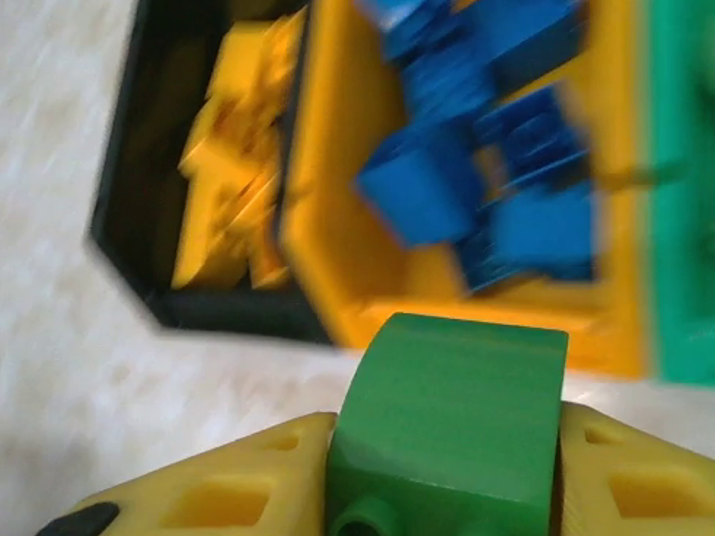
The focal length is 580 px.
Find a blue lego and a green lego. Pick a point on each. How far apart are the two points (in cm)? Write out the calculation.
Blue lego: at (421, 179), depth ≈ 21.2 cm
Green lego: at (441, 463), depth ≈ 7.6 cm
Offset in the image plane ≈ 4.9 cm
Depth offset = 21.2 - 7.6 = 13.6 cm
Distance = sqrt(offset in the image plane^2 + depth offset^2) = sqrt(4.9^2 + 13.6^2) = 14.5 cm
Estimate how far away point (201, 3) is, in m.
0.29
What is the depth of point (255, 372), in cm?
30.3
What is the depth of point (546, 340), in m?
0.09
